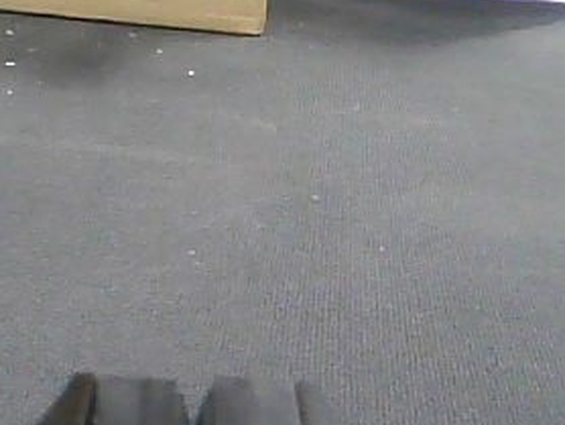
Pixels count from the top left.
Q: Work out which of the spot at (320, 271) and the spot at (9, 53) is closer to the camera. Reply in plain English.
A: Looking at the spot at (320, 271) and the spot at (9, 53), the camera sits closer to the spot at (320, 271).
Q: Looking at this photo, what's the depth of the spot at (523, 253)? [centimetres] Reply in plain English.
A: The spot at (523, 253) appears at a camera distance of 53.2 cm.
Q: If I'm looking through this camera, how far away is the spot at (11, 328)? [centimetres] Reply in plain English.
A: From where the picture was taken, the spot at (11, 328) is about 39.5 cm away.
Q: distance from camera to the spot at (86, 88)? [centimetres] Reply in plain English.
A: The spot at (86, 88) has a depth from the camera of 74.0 cm.
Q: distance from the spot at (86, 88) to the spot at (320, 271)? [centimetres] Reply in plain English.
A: Between the spot at (86, 88) and the spot at (320, 271), the distance is 32.9 cm.
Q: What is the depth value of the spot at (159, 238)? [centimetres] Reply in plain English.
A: The camera is separated from the spot at (159, 238) by 49.4 cm.
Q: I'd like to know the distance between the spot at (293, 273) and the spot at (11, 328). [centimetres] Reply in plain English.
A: Straight-line distance, the spot at (293, 273) to the spot at (11, 328): 14.1 cm.
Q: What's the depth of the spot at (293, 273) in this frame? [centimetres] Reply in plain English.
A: The spot at (293, 273) appears at a camera distance of 47.6 cm.
